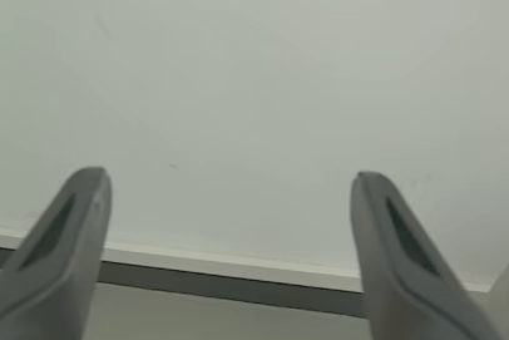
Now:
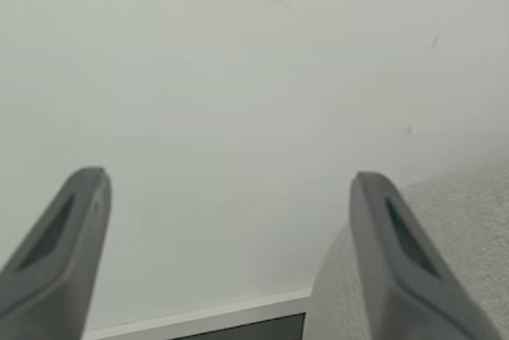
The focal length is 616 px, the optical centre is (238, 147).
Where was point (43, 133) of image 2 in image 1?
[267, 69]
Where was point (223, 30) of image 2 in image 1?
[465, 15]
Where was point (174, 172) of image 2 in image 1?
[372, 136]
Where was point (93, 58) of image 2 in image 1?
[335, 12]
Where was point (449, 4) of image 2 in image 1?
out of view
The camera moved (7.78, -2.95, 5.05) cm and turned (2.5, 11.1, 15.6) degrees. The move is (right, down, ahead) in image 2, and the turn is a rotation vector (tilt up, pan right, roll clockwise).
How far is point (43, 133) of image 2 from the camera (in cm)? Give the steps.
Match in image 1: (267, 69)
Lens distortion: small
Corrected for the turn = (267, 69) rotated by (-2.5, -11.1, -15.6) degrees = (130, 106)
Parallax in x = 130 - 43 = 87 px
Pixels from centre = 130 - 238 = -108 px
Depth = (focal length * move right - pixels from centre * move ahead) / parallax = (616 * 7.78 - (-108) * 5.05) / 87 = (4792.48 - (-545.4)) / 87 = 5337.88 / 87 = 61.4 cm
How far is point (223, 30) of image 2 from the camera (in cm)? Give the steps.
Match in image 1: (465, 15)
Lens distortion: small
Corrected for the turn = (465, 15) rotated by (-2.5, -11.1, -15.6) degrees = (300, 10)
Parallax in x = 300 - 223 = 77 px
Pixels from centre = 300 - 238 = 62 px
Depth = (focal length * move right - pixels from centre * move ahead) / parallax = (616 * 7.78 - 62 * 5.05) / 77 = (4792.48 - 313.1) / 77 = 4479.38 / 77 = 58.2 cm
